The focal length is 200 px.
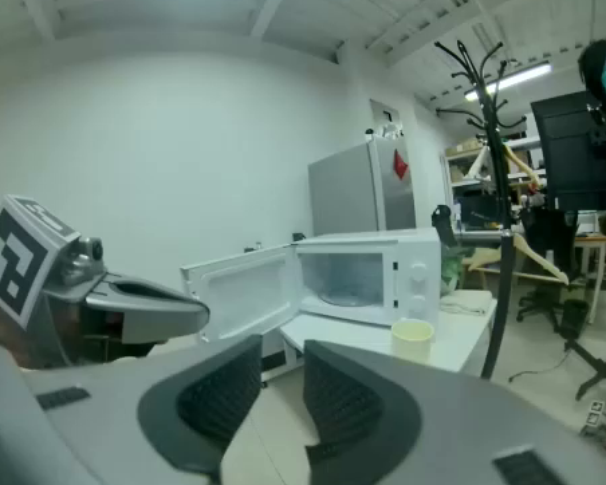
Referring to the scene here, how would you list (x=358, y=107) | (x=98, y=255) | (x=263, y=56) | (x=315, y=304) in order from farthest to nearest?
(x=358, y=107) → (x=263, y=56) → (x=315, y=304) → (x=98, y=255)

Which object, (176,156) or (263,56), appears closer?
(176,156)

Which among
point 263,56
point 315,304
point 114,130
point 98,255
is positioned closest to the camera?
point 98,255

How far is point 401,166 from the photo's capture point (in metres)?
1.151

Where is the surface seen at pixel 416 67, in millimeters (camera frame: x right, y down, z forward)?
(1508, -2201, 1906)

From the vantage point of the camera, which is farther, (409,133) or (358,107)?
(409,133)

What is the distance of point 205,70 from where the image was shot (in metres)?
1.049

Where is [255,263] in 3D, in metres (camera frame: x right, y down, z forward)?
(-0.131, 0.058, 0.544)

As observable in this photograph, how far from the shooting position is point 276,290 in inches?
24.47

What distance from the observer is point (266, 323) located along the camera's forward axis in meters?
0.582

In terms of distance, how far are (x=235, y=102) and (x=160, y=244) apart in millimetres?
1074

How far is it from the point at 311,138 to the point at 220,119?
71.2cm

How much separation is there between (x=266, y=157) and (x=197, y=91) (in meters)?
0.666

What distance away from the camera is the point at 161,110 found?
93.7 centimetres

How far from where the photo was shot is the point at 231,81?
1.147 m

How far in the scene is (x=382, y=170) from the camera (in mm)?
1028

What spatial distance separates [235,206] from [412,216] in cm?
117.2

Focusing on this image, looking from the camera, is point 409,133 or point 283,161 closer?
point 283,161

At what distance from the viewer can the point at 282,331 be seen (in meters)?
0.598

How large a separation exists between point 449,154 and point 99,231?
4089 millimetres

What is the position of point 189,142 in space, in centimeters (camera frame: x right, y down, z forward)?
(-69.4, -61.9, 104.8)

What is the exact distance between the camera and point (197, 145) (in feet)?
3.525

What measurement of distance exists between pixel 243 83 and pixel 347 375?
1.714 m
